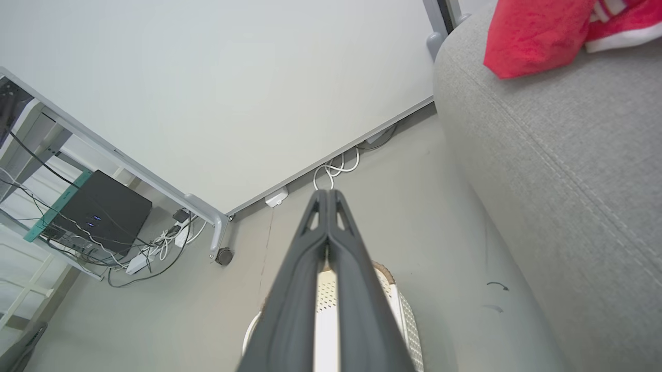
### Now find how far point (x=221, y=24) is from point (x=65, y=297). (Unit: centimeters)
Roughly 269.8 cm.

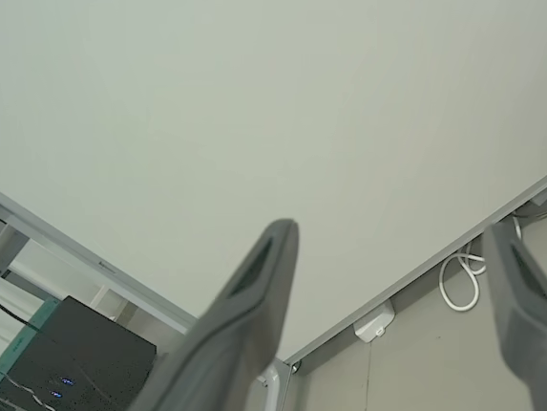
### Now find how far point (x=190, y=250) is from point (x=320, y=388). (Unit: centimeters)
Roughly 41.3 cm.

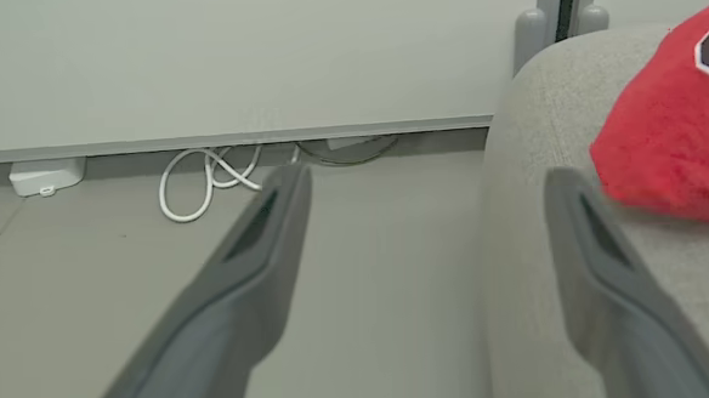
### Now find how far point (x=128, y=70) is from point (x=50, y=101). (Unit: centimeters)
Roughly 12.1 cm.

